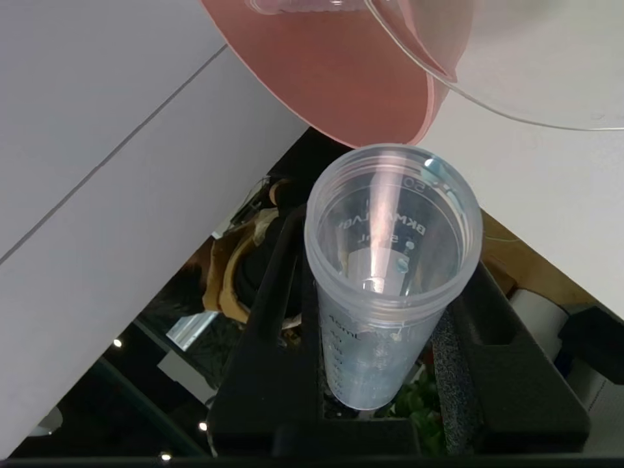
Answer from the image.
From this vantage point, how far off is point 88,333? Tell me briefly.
In camera coordinates, point 88,333 has a depth of 54.1 cm.
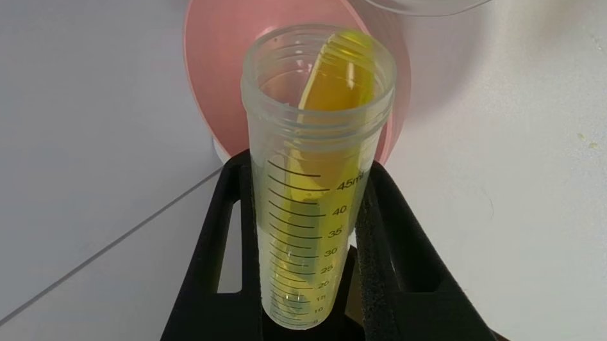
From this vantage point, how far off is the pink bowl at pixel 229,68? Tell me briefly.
In camera coordinates, the pink bowl at pixel 229,68 has a depth of 28.8 cm.
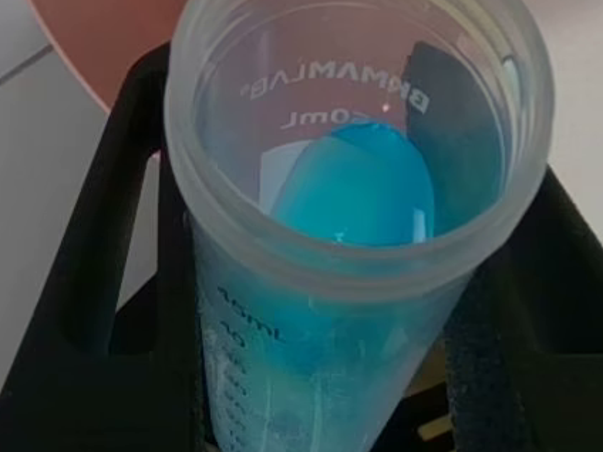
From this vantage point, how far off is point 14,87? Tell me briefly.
In camera coordinates, point 14,87 has a depth of 42.3 cm.
